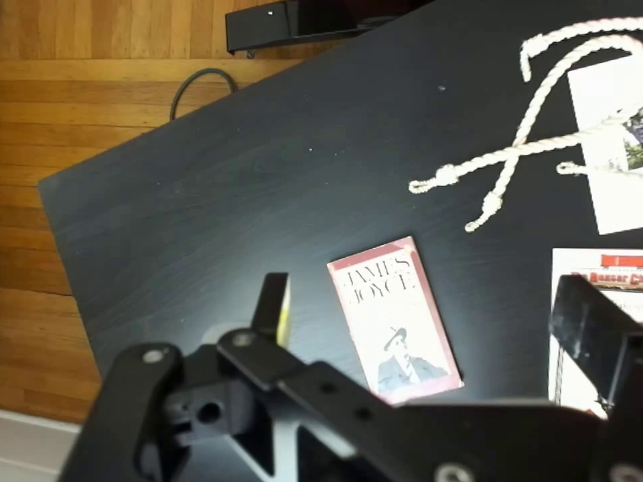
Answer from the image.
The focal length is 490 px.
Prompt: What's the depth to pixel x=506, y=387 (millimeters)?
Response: I'd say 561 mm.

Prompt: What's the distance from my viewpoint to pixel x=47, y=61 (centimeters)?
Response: 123.6 cm.

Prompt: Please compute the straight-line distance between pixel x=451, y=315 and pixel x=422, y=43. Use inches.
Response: Looks like 12.4 in.

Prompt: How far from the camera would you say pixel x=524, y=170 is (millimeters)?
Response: 540 mm or so.

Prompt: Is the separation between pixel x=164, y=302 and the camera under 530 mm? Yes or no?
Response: No

